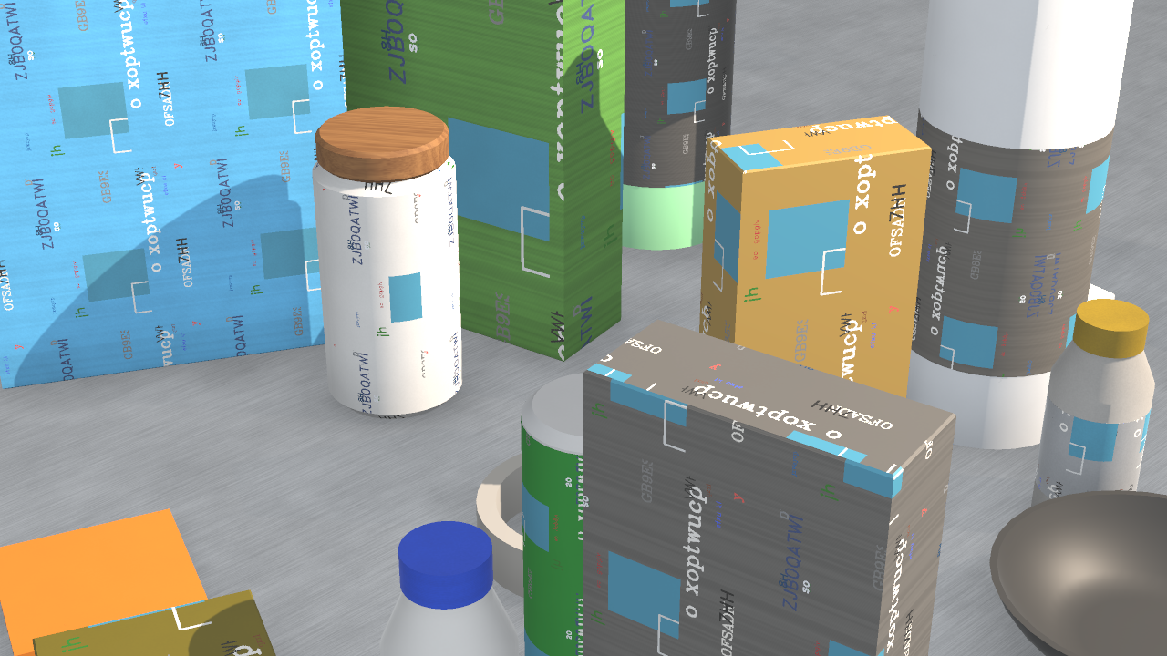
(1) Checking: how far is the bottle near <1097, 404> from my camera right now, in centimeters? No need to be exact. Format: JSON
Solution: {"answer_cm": 75}
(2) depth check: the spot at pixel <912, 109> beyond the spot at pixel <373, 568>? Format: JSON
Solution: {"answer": true}
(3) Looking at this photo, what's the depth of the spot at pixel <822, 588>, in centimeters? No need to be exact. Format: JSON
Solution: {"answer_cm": 50}
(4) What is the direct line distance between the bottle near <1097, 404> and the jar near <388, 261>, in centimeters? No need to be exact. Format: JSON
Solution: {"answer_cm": 32}
